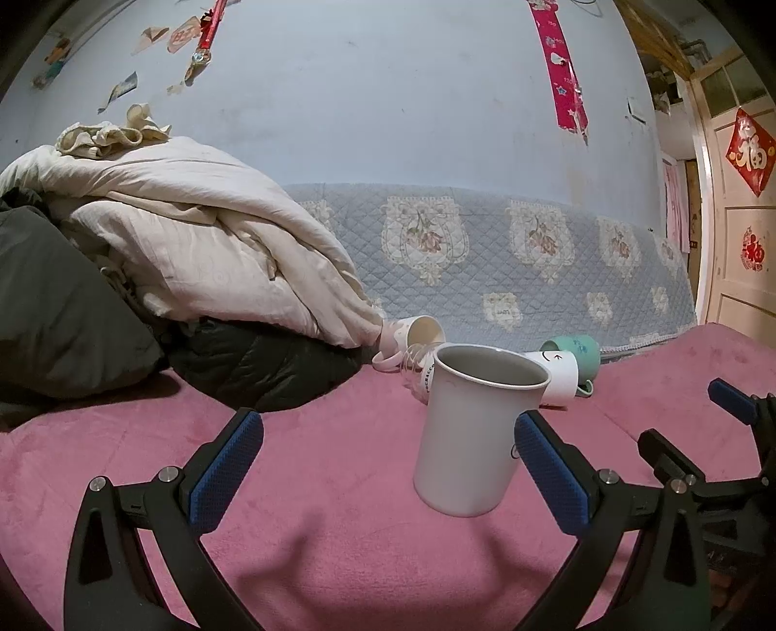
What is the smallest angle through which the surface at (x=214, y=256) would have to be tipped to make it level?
44°.

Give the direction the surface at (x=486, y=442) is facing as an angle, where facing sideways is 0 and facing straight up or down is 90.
0°.

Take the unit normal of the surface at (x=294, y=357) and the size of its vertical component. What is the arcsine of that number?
35°.

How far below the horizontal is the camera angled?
10°.

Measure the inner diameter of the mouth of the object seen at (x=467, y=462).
67mm.

